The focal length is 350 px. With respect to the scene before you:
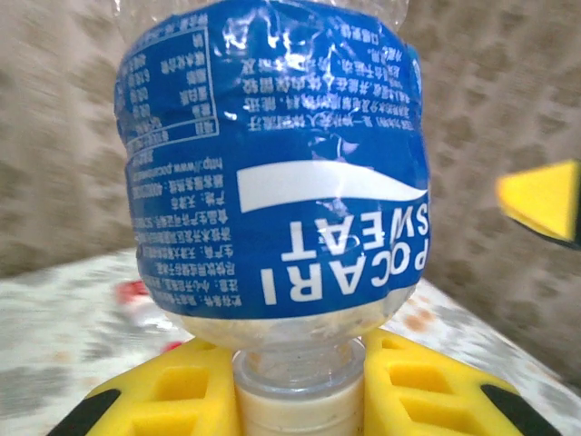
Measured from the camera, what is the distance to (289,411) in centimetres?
6.4

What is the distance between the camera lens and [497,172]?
676mm

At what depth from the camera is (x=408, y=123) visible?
6.5 cm

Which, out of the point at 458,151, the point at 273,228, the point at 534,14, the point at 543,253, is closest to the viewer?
the point at 273,228

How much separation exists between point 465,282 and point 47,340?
770mm

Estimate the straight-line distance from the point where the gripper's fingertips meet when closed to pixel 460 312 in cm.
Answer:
70.9

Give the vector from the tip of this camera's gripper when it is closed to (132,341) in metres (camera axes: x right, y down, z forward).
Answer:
(-0.230, 0.139, 0.402)

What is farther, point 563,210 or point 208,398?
point 563,210

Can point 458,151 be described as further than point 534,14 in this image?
Yes

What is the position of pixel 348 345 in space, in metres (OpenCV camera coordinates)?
(0.012, 0.028, 0.077)

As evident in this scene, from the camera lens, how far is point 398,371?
2.79 inches

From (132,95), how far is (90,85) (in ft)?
1.718

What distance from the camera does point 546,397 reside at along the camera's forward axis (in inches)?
22.36

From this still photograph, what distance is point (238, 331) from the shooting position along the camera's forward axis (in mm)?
60

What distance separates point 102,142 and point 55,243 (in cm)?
18.9

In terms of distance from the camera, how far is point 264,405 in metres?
0.065

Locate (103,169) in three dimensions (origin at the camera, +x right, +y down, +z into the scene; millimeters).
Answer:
(-305, -79, 563)

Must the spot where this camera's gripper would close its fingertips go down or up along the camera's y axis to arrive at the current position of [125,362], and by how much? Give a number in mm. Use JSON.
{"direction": "down", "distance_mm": 158}

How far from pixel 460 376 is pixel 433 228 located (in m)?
0.789

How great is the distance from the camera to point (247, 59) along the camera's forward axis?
53mm

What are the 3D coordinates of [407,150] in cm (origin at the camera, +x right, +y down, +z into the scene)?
(2.0, -1.2, 6.3)

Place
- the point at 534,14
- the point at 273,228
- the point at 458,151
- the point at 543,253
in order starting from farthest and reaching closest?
the point at 458,151 → the point at 543,253 → the point at 534,14 → the point at 273,228

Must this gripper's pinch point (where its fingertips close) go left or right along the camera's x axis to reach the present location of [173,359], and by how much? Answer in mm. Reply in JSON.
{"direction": "left", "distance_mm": 27}

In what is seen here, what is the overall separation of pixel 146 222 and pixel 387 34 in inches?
2.13

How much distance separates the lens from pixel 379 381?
65mm

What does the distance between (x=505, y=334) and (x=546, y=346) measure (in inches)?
2.88

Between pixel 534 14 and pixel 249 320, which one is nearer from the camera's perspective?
pixel 249 320
